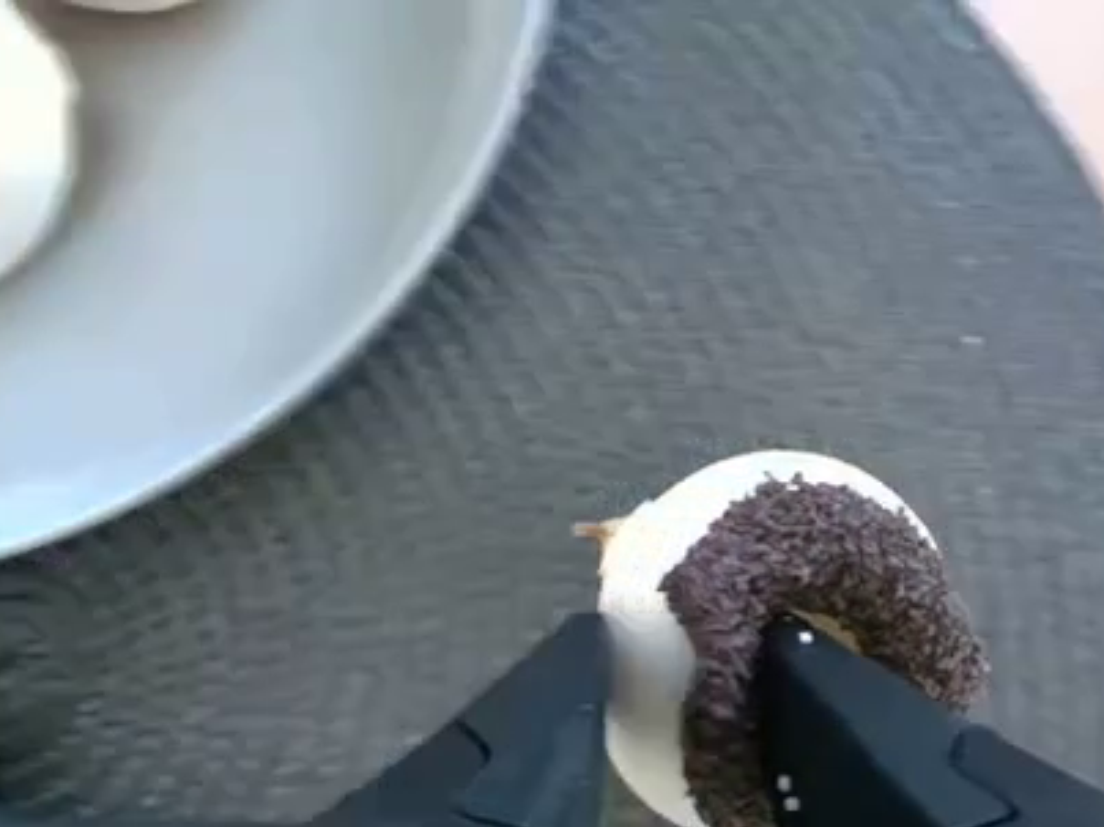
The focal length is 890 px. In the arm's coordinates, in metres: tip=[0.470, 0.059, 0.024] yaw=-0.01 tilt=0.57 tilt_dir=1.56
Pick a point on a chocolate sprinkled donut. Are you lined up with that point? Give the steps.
Chocolate sprinkled donut: pixel (724, 595)
Going straight down, the gripper lands at: (687, 657)
Gap right in the picture ≈ 0.003 m
Gap up in the picture ≈ 0.006 m
Picture right, in the arm's axes = (cos(yaw), sin(yaw)) = (cos(-0.01), sin(-0.01)) = (1.000, -0.010)
Picture up, in the arm's axes = (-sin(yaw), cos(yaw)) = (0.010, 1.000)
Move = gap right × picture right + gap up × picture up = 0.003 × (1.000, -0.010) + 0.006 × (0.010, 1.000) = (0.003, 0.006) m
Target = tip + move = (0.470, 0.059) + (0.003, 0.006) = (0.473, 0.065) m
Length of the move = √(0.003² + 0.006²) = 0.007 m
Lined up (within 0.02 m)? 0.007 < 0.02, so yes
